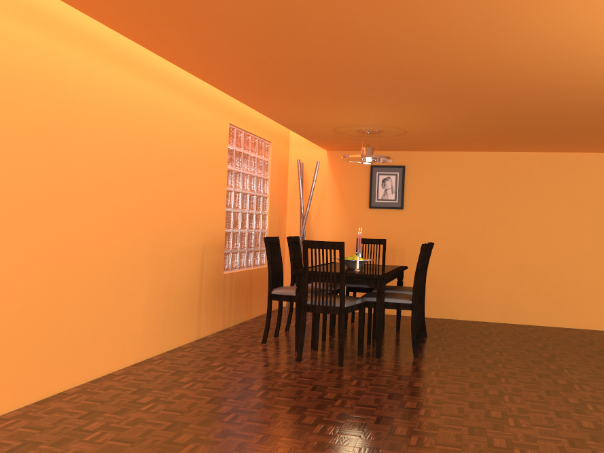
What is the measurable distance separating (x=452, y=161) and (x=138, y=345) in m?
3.75

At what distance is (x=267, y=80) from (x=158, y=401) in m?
1.84

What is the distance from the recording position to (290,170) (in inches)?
260

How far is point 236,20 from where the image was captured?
97.5 inches

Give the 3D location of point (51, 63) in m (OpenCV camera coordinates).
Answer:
(-1.19, -0.78, 2.93)

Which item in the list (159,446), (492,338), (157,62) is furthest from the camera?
(492,338)

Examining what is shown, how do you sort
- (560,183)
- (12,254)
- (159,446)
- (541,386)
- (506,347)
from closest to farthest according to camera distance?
(159,446)
(12,254)
(541,386)
(506,347)
(560,183)

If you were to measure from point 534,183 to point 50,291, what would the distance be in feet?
15.2

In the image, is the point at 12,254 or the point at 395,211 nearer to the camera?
the point at 12,254

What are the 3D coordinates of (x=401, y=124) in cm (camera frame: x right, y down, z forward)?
(78, -80, 470)

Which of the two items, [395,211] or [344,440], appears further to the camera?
[395,211]

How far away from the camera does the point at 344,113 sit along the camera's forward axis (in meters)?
4.34

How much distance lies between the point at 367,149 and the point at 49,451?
11.3ft

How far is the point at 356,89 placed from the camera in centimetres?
360

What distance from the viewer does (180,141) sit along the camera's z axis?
13.8ft

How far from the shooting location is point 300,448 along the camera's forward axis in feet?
7.86

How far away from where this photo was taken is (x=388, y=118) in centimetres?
447

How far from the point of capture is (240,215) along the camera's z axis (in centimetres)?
533

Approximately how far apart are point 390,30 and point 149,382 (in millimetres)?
2208

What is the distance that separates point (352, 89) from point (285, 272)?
3.31 m

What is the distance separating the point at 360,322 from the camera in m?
4.20

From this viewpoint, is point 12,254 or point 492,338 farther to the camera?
point 492,338

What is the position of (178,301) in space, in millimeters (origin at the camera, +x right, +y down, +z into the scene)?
(-868, 530, 4251)
